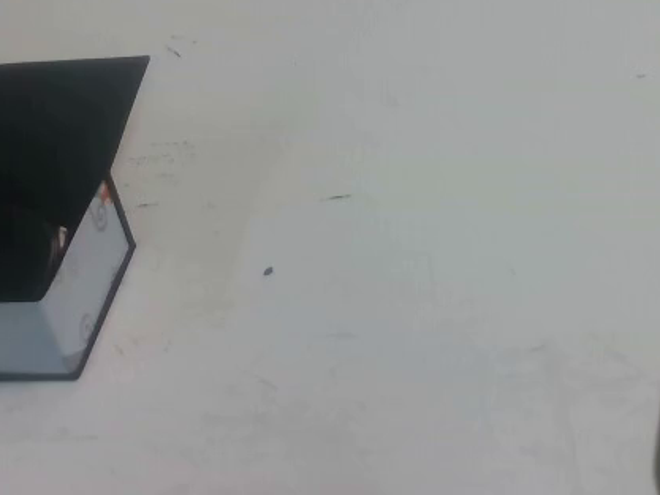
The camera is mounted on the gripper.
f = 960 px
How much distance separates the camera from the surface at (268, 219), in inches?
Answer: It's 15 in away.
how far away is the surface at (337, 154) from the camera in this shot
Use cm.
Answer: The camera is 40 cm from the surface at (337, 154).
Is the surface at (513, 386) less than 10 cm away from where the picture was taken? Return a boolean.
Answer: False
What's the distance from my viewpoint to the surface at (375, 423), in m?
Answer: I'd say 0.29 m.
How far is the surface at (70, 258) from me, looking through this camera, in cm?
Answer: About 33 cm.
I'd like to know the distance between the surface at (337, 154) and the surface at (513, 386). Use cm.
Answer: Around 15 cm, point to point.
